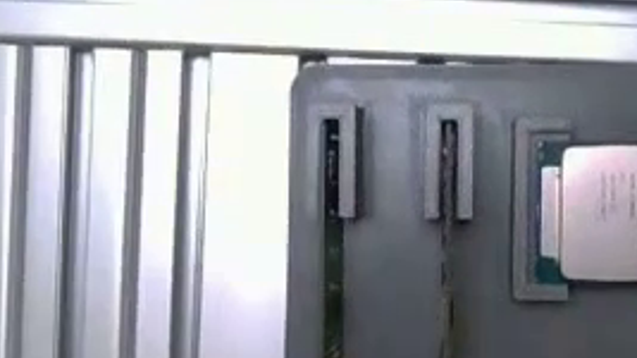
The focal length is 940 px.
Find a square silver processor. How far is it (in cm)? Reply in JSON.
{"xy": [621, 192], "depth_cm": 28.8}
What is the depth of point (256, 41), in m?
0.31
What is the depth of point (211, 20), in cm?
31.3
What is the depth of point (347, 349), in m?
0.31
